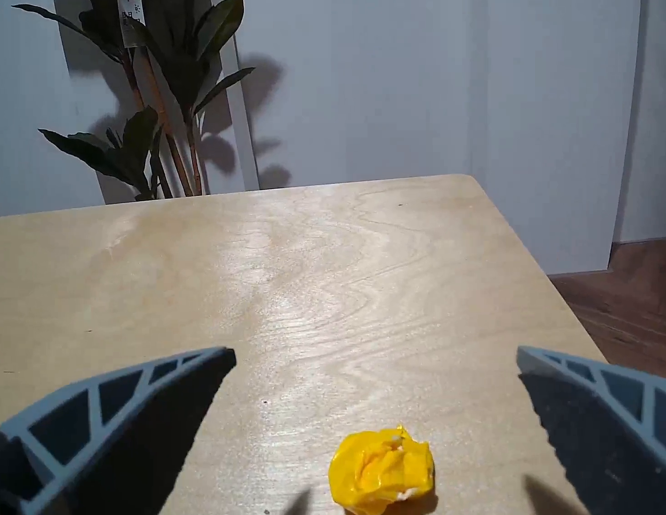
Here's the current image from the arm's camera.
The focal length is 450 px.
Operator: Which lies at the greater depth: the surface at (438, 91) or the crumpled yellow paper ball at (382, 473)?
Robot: surface at (438, 91)
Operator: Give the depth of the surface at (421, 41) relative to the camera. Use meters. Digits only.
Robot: 1.39
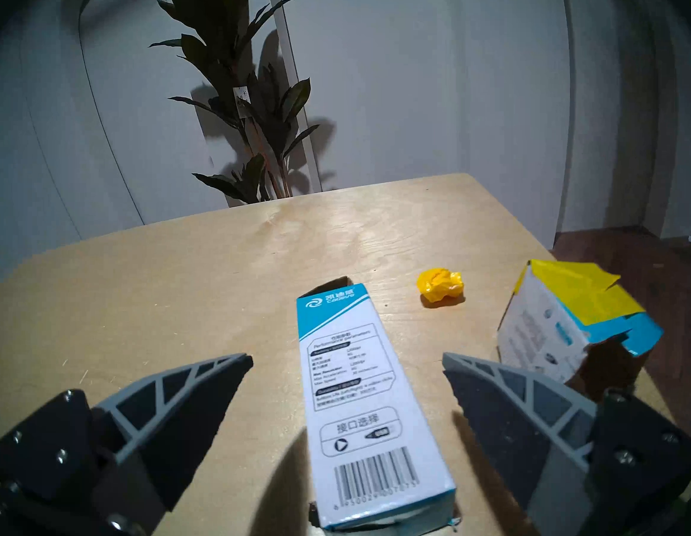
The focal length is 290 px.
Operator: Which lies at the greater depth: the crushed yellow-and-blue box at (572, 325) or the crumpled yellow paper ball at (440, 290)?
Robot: crumpled yellow paper ball
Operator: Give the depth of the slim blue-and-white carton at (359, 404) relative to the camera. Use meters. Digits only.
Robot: 0.11
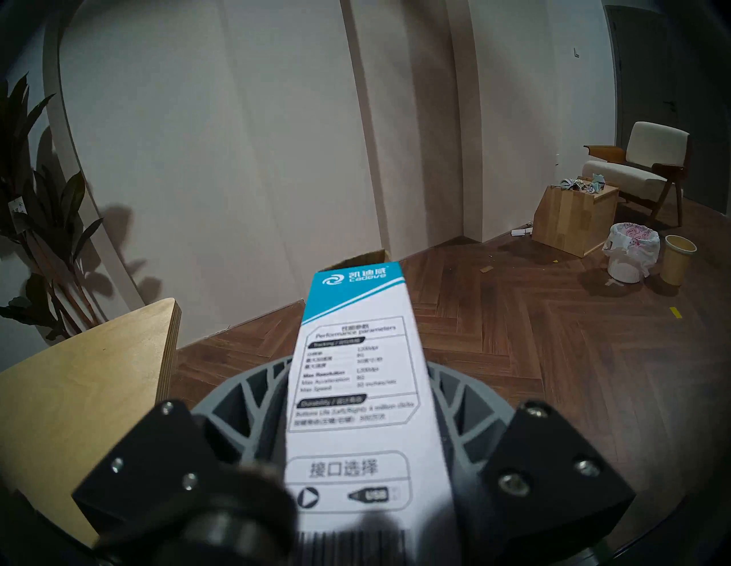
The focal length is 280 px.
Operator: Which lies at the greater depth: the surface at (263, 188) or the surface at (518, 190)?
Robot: surface at (518, 190)
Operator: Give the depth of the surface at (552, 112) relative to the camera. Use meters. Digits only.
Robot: 1.80
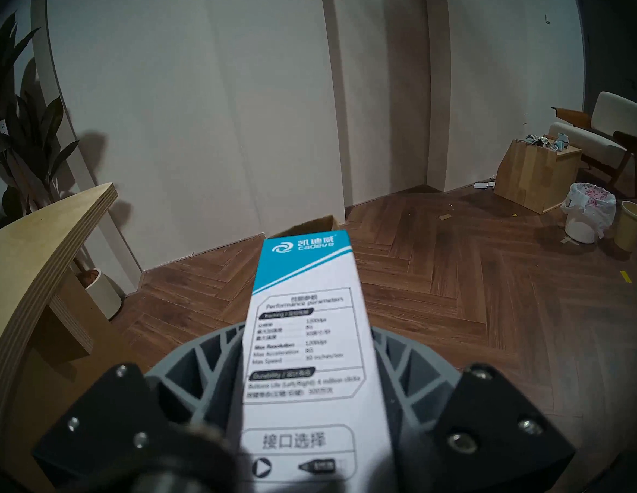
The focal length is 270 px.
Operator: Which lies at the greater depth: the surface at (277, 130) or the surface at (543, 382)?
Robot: surface at (277, 130)
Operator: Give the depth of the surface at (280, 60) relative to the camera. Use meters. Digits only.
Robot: 1.12
